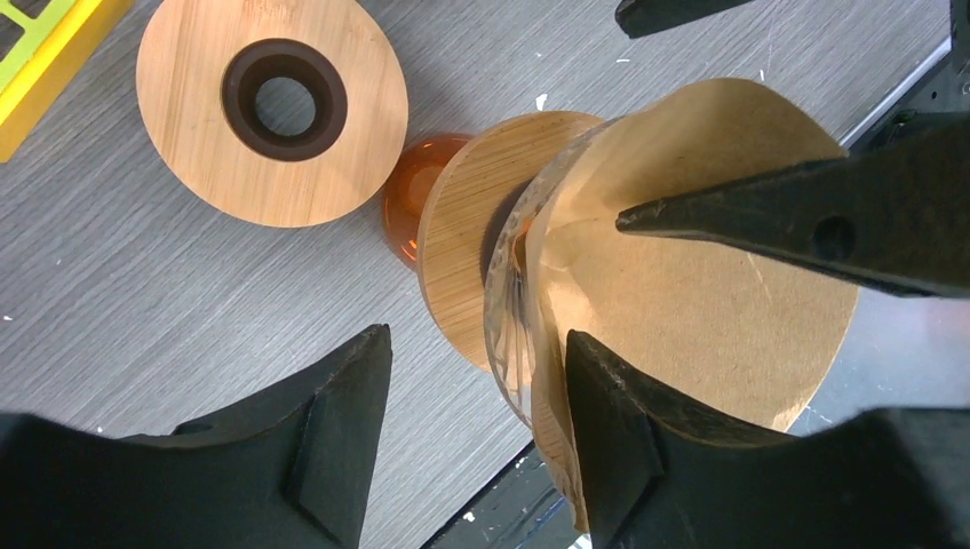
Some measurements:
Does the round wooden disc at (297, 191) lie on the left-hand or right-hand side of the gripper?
left
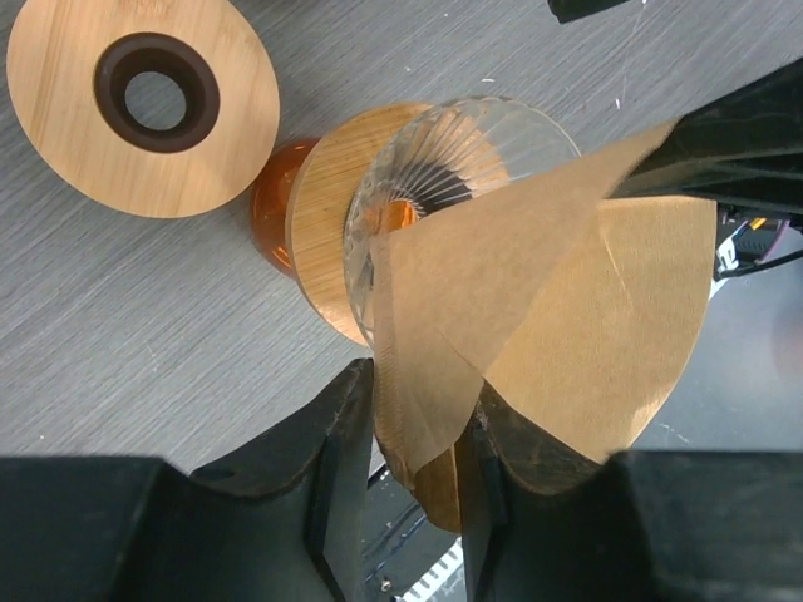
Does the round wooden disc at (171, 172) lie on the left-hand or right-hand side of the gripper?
left
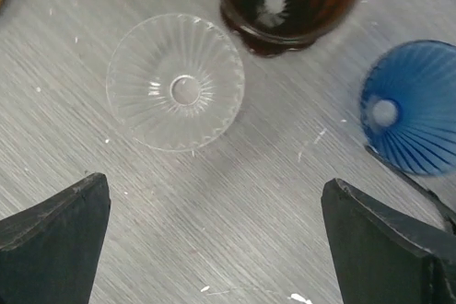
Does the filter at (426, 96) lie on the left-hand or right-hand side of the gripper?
right
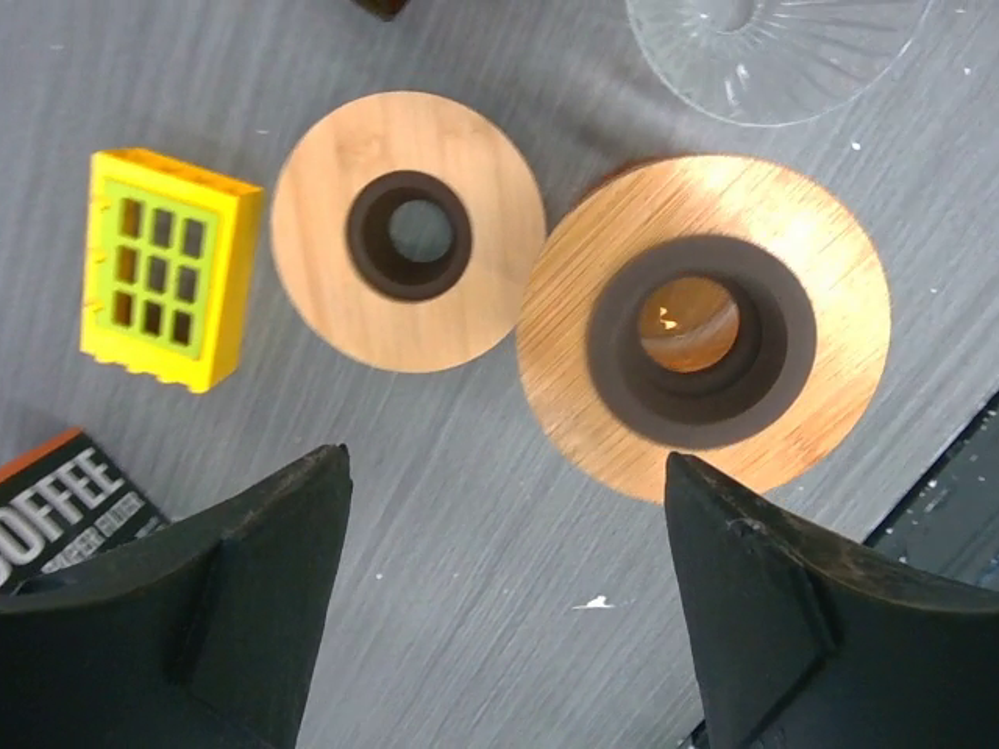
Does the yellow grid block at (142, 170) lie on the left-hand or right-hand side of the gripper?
left
